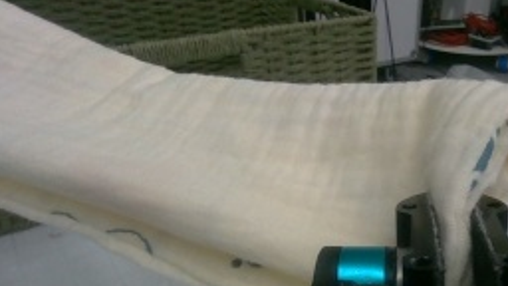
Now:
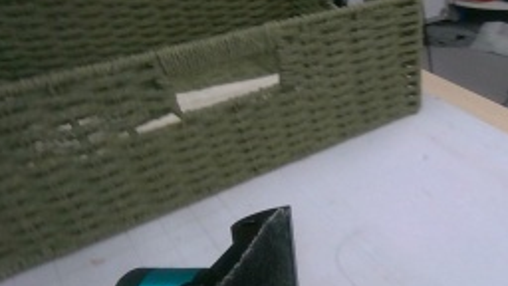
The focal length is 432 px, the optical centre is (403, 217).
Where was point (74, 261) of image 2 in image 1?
[32, 234]
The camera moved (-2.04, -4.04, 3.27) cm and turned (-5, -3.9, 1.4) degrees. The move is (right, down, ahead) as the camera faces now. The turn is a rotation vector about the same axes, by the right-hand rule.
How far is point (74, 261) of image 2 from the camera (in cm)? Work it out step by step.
In image 1: (32, 234)
Lens distortion: small
With the camera's turn undone = (32, 234) rotated by (5, 3.9, -1.4) degrees = (81, 205)
Disparity in y = 205 - 261 = -56 px
Pixels from centre = 205 - 217 = -12 px
Depth = (focal length * move down - pixels from centre * move ahead) / disparity = (432 * (-4.04) - (-12) * 3.27) / (-56) = (-1745.28 - (-39.24)) / (-56) = -1706.04 / (-56) = 30.5 cm
